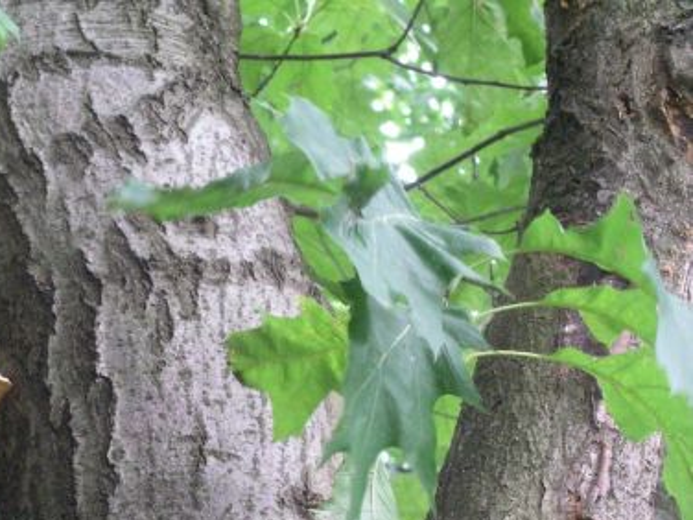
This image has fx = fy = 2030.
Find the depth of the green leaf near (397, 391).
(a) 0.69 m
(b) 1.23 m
b
